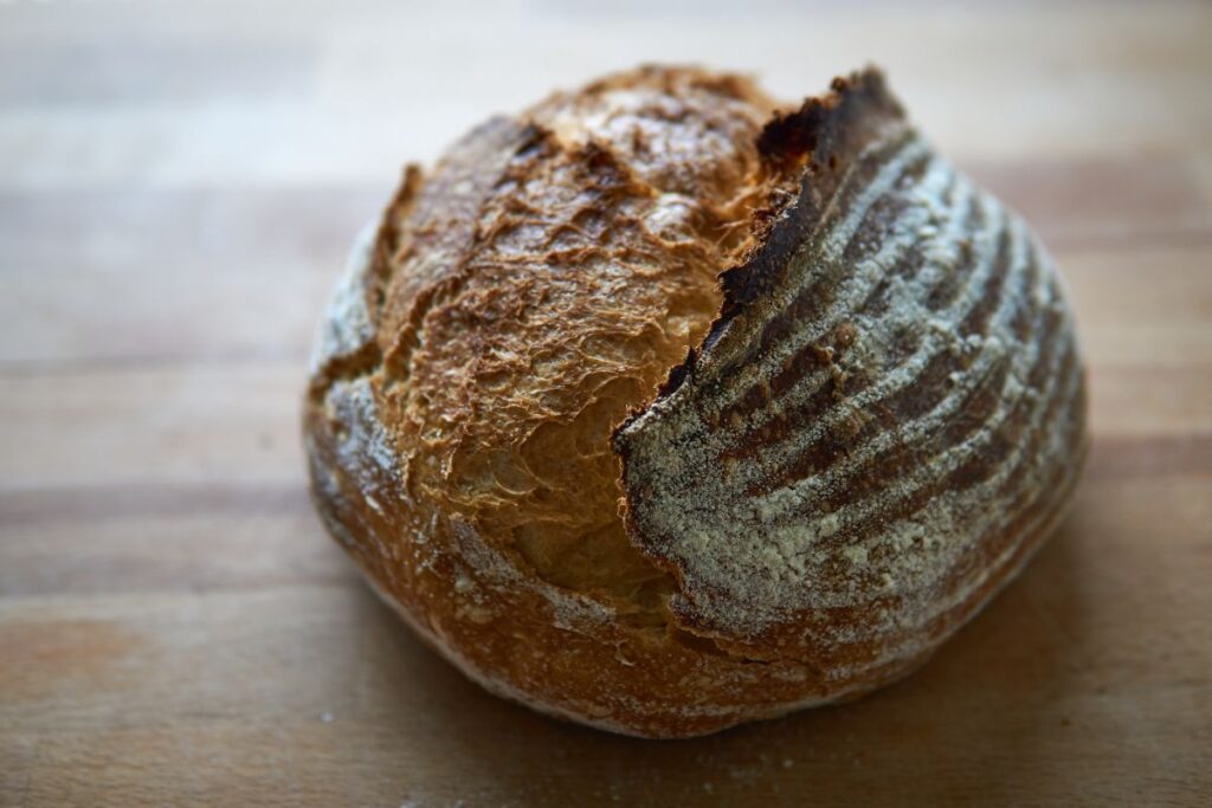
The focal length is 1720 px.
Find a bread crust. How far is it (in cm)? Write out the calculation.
Pixel: (692, 401)
Edge pixels: (304, 432), (1080, 370)
Size in the image = sqrt((1080 - 304)^2 + (432 - 370)^2) = 778 px
Real size: about 21.0 cm
Depth = focal length * real size / size in the image = 1720 * 21.0 / 778 = 46.4 cm
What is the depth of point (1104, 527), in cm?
54.3
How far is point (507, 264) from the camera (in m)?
0.473
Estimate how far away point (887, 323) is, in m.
0.465
